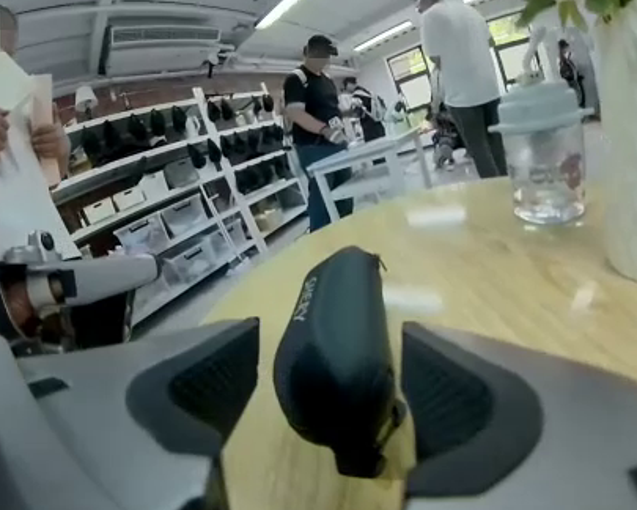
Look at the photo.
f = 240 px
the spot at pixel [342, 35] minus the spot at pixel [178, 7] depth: 1.90 meters.
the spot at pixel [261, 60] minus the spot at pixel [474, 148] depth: 1.52 meters.
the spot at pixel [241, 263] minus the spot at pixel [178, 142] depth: 0.68 meters.
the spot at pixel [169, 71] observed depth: 2.26 meters.
